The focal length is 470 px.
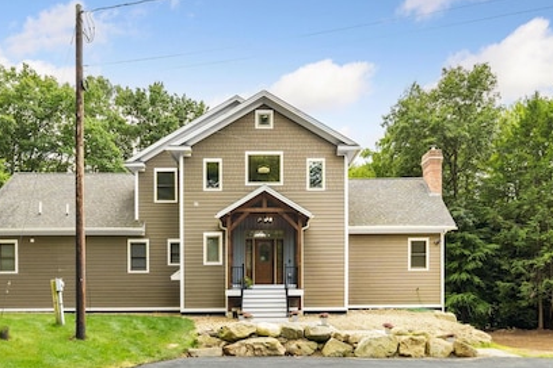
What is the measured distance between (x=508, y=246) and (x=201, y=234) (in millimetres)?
21105

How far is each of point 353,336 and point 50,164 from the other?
2628 centimetres

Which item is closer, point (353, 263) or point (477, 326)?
point (353, 263)

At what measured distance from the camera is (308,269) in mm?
18666

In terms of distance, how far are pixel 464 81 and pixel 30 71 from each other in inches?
1177

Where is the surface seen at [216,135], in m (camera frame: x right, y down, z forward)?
(-2.40, -1.87, 18.79)

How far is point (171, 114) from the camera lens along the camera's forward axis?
134 feet

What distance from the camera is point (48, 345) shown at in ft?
34.3

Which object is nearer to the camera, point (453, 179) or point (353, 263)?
point (353, 263)

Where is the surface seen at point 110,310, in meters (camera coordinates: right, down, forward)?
(-6.88, 5.26, 19.01)

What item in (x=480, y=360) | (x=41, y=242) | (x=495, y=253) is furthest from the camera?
(x=495, y=253)

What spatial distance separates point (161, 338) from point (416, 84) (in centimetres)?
2717

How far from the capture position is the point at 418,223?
20101 millimetres

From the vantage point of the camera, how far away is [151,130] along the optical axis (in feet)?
132

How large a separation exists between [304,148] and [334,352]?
28.5ft

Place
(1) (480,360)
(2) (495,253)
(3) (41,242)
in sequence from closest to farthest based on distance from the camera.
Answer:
1. (1) (480,360)
2. (3) (41,242)
3. (2) (495,253)

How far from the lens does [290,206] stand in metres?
17.6

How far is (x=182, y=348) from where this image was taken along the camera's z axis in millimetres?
12962

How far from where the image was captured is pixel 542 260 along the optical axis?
26735 mm

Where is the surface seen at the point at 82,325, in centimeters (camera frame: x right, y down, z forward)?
(-500, 365, 1175)

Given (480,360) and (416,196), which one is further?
(416,196)

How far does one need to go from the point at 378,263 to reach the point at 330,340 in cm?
748

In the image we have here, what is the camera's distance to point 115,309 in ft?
62.5
